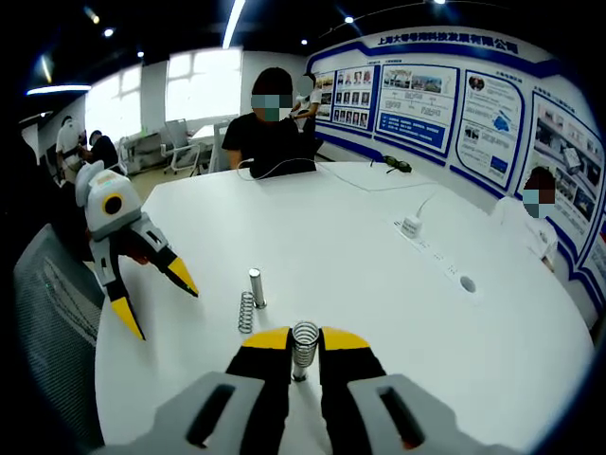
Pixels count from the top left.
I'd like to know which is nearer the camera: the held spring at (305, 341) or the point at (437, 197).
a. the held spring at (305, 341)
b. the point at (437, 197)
a
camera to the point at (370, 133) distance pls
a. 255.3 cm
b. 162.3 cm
a
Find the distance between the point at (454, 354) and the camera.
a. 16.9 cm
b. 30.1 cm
a
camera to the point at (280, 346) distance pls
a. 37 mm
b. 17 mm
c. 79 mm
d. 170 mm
c
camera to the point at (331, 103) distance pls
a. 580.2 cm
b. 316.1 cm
b
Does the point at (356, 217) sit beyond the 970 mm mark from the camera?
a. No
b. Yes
a
